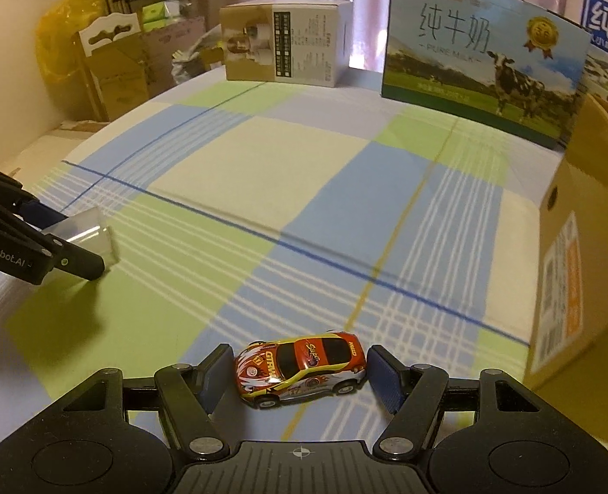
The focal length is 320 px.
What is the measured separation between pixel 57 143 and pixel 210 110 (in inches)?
46.06

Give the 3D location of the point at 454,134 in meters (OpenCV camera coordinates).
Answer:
(0.181, -0.139, 0.349)

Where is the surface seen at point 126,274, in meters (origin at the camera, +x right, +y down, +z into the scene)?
(-0.122, 0.017, 0.201)

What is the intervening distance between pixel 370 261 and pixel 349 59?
0.43 meters

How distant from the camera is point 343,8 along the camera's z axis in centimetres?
38.0

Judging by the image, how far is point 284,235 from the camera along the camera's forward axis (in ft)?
0.74

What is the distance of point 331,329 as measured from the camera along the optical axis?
0.17 metres

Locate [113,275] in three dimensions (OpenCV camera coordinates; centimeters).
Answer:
(-13.3, 1.8, 19.9)

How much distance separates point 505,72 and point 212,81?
44.2 cm

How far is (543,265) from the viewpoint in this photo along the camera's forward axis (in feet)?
0.64

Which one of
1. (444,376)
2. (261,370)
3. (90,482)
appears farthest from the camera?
(261,370)

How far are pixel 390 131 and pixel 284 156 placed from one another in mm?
131

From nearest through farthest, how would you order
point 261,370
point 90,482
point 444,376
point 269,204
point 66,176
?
point 90,482 → point 444,376 → point 261,370 → point 269,204 → point 66,176

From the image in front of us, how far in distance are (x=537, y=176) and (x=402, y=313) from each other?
0.27m

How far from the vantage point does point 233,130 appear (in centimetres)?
34.2

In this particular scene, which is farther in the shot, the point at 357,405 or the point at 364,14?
the point at 364,14

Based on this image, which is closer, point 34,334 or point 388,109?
point 34,334

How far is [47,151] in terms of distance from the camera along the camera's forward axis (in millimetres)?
1002

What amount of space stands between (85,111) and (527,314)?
1614 mm

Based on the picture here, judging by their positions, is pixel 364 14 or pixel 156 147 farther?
pixel 364 14

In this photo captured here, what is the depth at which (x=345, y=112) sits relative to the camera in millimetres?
376

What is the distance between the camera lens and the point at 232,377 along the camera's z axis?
0.420ft

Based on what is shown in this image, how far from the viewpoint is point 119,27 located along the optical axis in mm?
1012
